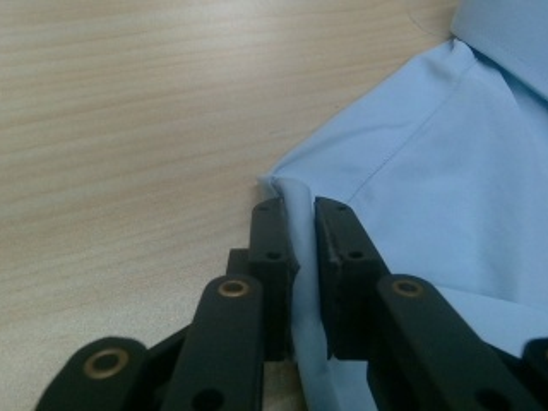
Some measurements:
Please report the distance between the lens and the spot at pixel [300, 381]. Tell me briefly. 83 mm or so.
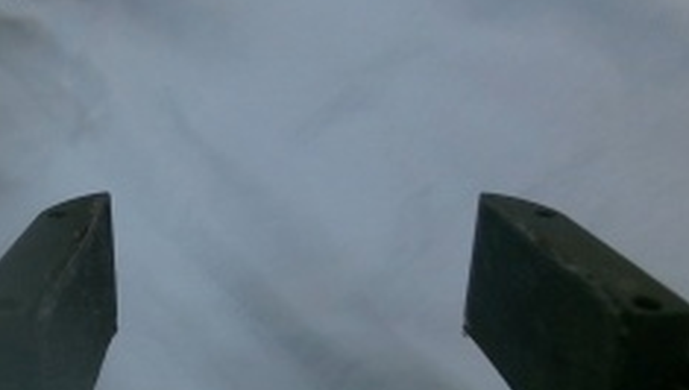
Please report the distance between the lens and the spot at pixel [10, 86]. Tell me briefly. 242 mm or so.
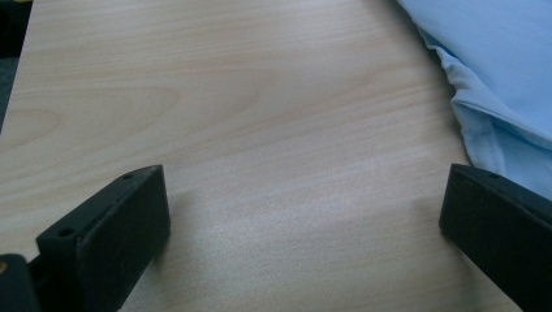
Please report the distance between the lens and the spot at pixel [393, 164]. Tell me briefly. 109 mm or so.
